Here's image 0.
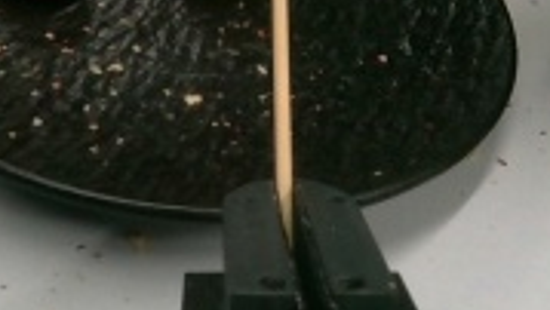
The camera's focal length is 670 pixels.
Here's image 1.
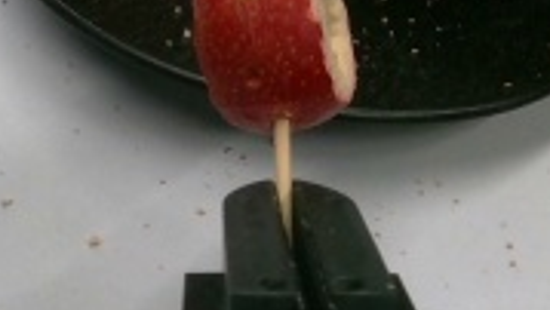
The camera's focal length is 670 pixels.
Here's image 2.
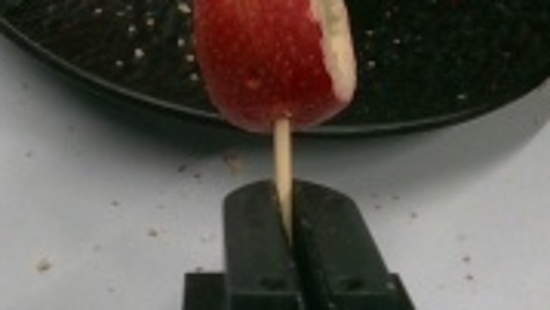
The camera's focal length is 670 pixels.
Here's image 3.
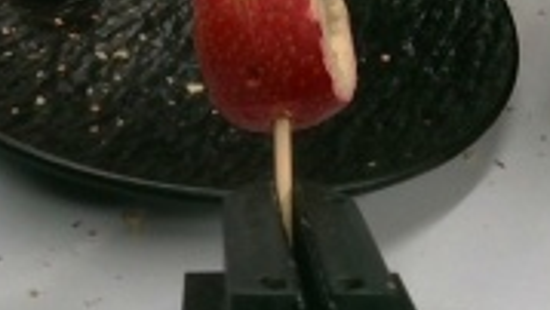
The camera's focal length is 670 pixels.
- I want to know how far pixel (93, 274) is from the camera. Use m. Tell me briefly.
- Along the camera's viewing axis, pixel (93, 274) is 0.154 metres out.
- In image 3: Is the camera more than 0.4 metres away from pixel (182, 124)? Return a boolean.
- False
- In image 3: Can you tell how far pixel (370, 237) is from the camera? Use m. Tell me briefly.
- In camera coordinates, pixel (370, 237) has a depth of 0.089 metres.
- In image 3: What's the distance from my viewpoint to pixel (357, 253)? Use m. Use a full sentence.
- The estimated depth of pixel (357, 253) from the camera is 0.085 metres.
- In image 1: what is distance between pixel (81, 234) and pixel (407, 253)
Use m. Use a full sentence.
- Measured in 3D, the distance from pixel (81, 234) to pixel (407, 253) is 0.079 metres.
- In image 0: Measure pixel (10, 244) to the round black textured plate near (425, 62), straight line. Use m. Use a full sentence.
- Taking depth into account, pixel (10, 244) and the round black textured plate near (425, 62) are 0.136 metres apart.
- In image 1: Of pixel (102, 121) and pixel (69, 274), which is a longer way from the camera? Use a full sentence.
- Of the pair pixel (102, 121) and pixel (69, 274), the one farther out is pixel (102, 121).
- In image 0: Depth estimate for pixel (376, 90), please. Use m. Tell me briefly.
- The distance from the camera to pixel (376, 90) is 0.206 metres.
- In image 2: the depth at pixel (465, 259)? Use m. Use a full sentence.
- From where the picture was taken, pixel (465, 259) is about 0.171 metres away.
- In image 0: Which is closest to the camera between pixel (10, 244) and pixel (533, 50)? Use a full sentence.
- Between pixel (10, 244) and pixel (533, 50), the one more in the foreground is pixel (10, 244).
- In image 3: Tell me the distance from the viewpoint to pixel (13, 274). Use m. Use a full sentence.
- Seen from the camera, pixel (13, 274) lies at a depth of 0.149 metres.
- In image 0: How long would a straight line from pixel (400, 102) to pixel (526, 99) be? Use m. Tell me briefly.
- Pixel (400, 102) and pixel (526, 99) sit about 0.063 metres from each other.
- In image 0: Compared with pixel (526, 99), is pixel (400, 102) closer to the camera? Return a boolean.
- True
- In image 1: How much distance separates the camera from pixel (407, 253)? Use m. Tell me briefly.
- Pixel (407, 253) is at a depth of 0.167 metres.
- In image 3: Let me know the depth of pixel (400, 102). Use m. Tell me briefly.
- The camera depth at pixel (400, 102) is 0.201 metres.
